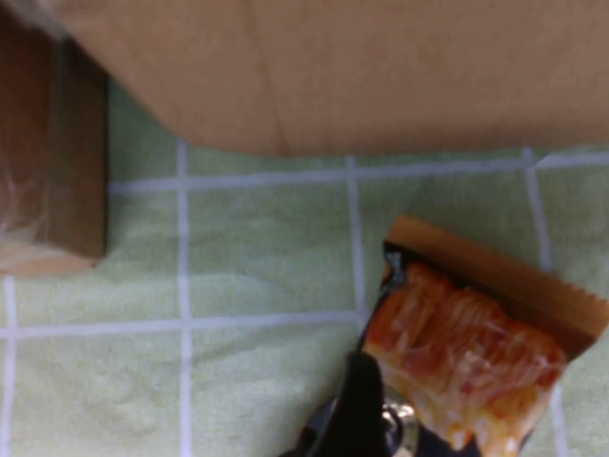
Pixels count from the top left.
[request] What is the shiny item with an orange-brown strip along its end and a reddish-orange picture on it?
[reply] It is a small packet, which looks like a snack packet.
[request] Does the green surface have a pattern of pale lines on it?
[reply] Yes, it does.
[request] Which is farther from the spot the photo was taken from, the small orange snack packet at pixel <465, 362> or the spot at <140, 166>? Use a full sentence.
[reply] Comparing the small orange snack packet at pixel <465, 362> with the spot at <140, 166>, the object at greater depth is the spot at <140, 166>.
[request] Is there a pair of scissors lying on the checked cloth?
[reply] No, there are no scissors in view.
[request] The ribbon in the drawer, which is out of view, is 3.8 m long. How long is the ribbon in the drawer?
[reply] The ribbon in the drawer is 3.8 m long.
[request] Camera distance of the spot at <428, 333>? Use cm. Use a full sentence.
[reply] The photo places the spot at <428, 333> at a depth of 14.3 cm.
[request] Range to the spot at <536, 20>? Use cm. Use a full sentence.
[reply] The spot at <536, 20> lies at roughly 8.6 cm from the camera.
